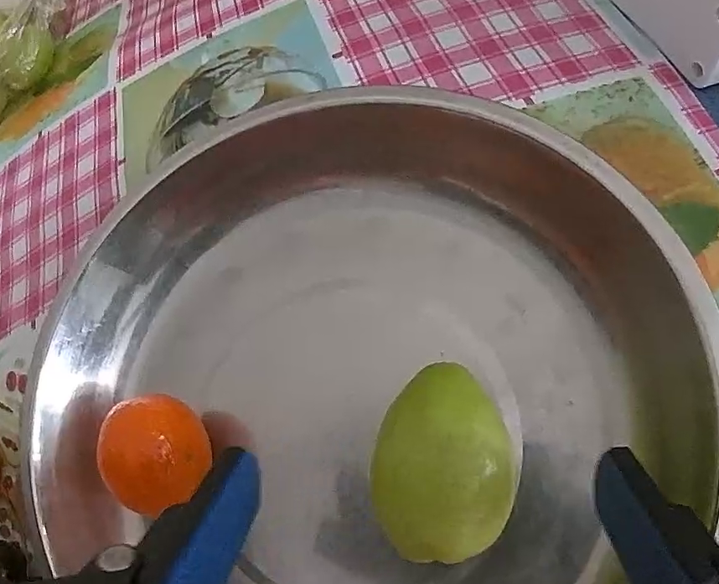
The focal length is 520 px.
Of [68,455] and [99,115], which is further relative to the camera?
[99,115]

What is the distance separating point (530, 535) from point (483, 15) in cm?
22.1

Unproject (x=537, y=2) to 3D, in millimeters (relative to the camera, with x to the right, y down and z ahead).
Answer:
(82, -143, 212)

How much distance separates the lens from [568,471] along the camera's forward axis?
5.54 inches

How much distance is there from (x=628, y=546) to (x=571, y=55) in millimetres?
199

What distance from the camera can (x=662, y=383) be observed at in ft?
0.423

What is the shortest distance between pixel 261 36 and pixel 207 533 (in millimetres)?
238

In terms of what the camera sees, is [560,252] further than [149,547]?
Yes

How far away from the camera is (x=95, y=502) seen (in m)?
0.164

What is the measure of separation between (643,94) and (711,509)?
0.166 m

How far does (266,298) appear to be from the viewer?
186 mm

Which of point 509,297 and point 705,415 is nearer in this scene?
point 705,415

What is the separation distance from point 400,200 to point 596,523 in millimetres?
128

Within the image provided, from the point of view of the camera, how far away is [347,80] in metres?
0.218

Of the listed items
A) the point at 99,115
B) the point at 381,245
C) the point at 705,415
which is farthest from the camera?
the point at 99,115

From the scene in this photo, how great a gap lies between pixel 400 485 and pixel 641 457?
0.245 ft

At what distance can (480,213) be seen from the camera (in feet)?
0.567

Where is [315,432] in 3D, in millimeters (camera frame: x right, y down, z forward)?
(-15, 46, 166)

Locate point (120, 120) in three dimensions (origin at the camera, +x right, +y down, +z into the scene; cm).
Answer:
(-13.2, -9.3, 24.8)

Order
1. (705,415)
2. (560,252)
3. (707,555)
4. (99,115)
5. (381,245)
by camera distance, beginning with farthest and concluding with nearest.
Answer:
(99,115)
(381,245)
(560,252)
(705,415)
(707,555)

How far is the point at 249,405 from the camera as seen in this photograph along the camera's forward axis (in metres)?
0.175

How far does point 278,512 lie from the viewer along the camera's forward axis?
159 mm

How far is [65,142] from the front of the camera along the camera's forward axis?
0.256 meters
